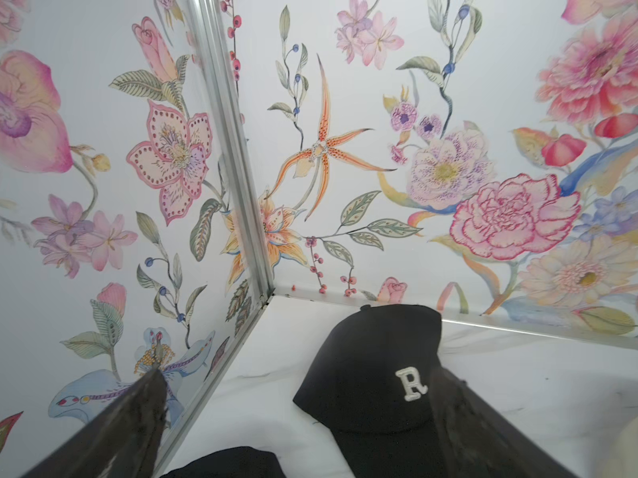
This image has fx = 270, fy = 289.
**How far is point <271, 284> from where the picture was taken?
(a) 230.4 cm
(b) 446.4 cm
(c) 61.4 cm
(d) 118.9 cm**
(c)

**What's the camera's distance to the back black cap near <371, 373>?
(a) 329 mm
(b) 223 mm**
(a)

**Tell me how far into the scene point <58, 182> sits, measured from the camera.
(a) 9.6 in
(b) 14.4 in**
(a)

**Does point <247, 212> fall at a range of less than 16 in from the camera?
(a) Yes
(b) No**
(b)

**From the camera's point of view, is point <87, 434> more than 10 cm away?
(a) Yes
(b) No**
(b)

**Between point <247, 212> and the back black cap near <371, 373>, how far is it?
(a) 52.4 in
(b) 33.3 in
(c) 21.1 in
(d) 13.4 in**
(d)

